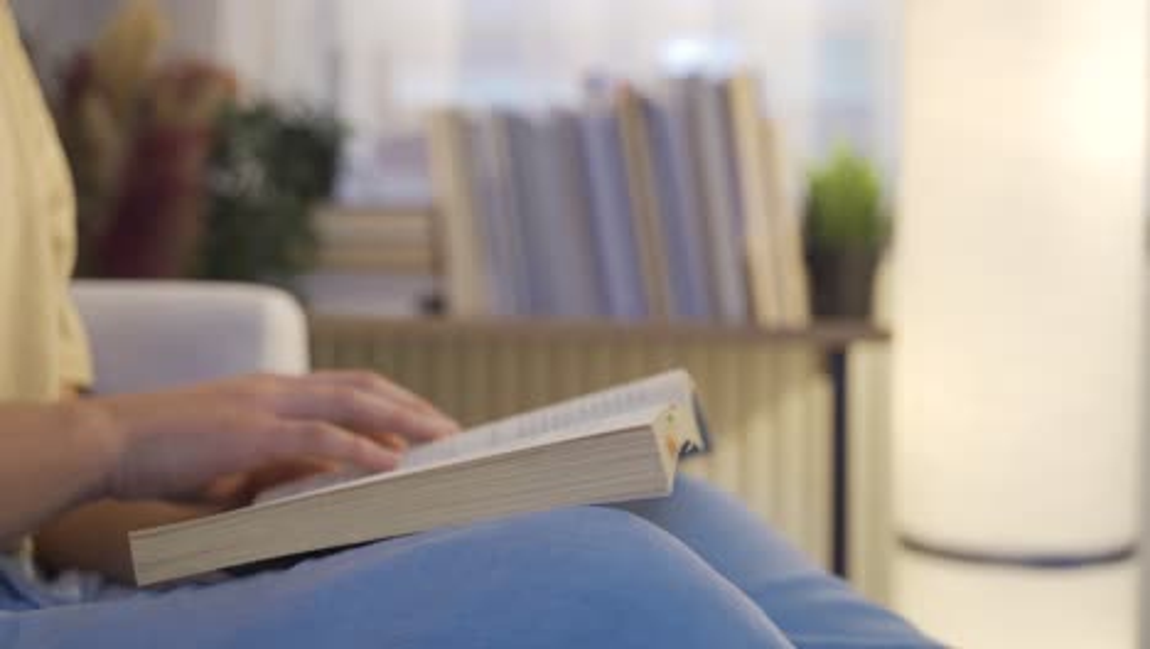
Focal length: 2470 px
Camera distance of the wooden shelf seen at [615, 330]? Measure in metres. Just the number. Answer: 2.11
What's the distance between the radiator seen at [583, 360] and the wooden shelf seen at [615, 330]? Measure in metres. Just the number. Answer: 0.25
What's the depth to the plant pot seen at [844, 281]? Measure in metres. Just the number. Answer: 2.24
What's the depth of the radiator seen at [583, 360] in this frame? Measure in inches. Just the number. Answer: 93
